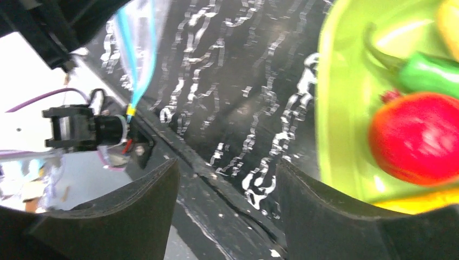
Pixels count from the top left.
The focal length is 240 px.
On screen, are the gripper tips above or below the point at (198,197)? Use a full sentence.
The gripper tips appear above the point at (198,197) in the photo.
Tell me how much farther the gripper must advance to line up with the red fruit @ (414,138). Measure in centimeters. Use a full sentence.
The gripper's remaining advance to be level with the red fruit @ (414,138) is 2.4 centimetres.
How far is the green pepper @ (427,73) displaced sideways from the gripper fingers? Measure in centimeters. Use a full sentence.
The left/right displacement of the green pepper @ (427,73) relative to the tool tip is 16.8 centimetres right.
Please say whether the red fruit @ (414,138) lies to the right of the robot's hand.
yes
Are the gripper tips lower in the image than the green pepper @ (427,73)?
Yes.
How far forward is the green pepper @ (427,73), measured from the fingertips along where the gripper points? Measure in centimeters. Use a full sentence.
The fingertips would draw even with the green pepper @ (427,73) after a forward move of 7.9 centimetres.
